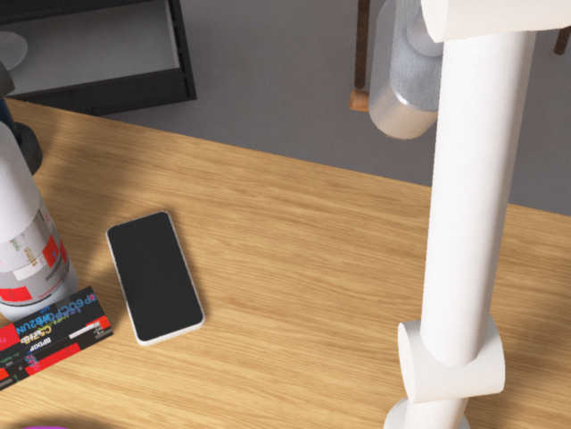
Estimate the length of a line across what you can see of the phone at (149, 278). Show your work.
True span ≈ 7.3 cm
Edge pixels: (121, 288), (187, 266)
Span in the image = √((187 - 121)² + (288 - 266)²) = 70 px
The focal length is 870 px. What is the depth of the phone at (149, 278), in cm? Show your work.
Depth = focal length · true span / span in the image = 870 · 7.3 / 70 = 90.7 cm
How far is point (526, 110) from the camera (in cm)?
218.6
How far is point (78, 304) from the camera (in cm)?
88.1
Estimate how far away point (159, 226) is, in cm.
96.6
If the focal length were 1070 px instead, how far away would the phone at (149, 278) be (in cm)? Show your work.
Depth = focal length · true span / span in the image = 1070 · 7.3 / 70 = 111.6 cm
